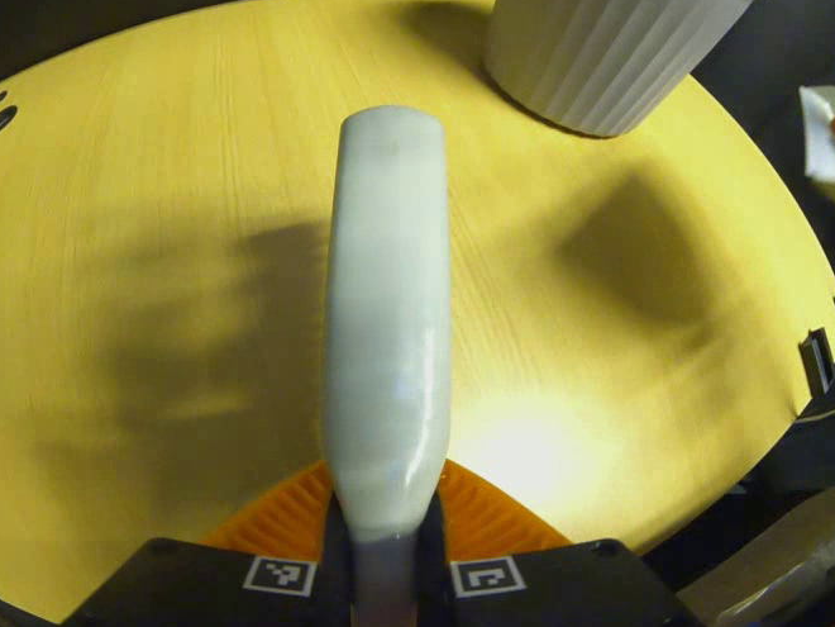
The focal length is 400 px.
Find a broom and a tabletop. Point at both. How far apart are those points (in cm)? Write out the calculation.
Broom: at (386, 318), depth ≈ 9.6 cm
Tabletop: at (101, 255), depth ≈ 18.2 cm
Difference across the image ≈ 15.3 cm
Depth difference = 18.2 - 9.6 = 8.6 cm
Distance = √(difference across the image² + depth difference²) = √(15.3² + 8.6²) = 17.6 cm
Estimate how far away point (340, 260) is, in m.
0.10
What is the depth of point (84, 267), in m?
0.18
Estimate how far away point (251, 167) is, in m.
0.21
